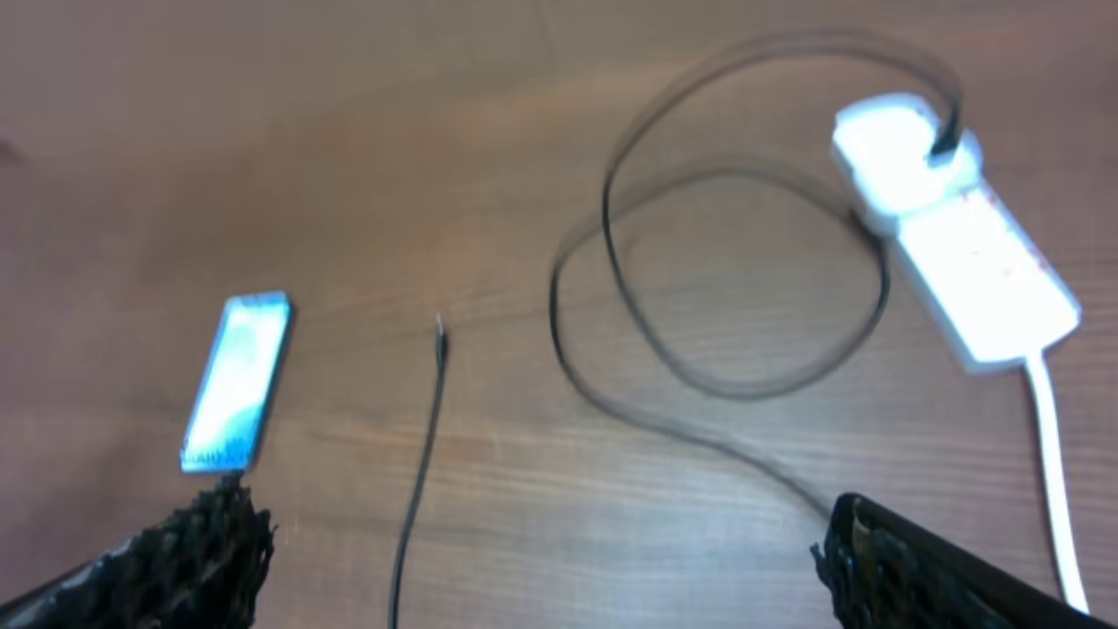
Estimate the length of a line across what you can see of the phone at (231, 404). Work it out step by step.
True size ~ 17.1 cm
Opposite edges: (212, 470), (264, 294)
Size in the image = sqrt((264 - 212)**2 + (470 - 294)**2) = 184 px
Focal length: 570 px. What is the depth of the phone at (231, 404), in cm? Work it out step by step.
Depth = focal length * true size / size in the image = 570 * 17.1 / 184 = 53.0 cm
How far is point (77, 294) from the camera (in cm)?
64.5
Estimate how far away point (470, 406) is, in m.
0.438
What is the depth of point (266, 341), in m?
0.518
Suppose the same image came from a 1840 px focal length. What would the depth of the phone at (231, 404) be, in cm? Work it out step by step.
Depth = focal length * true size / size in the image = 1840 * 17.1 / 184 = 171.0 cm
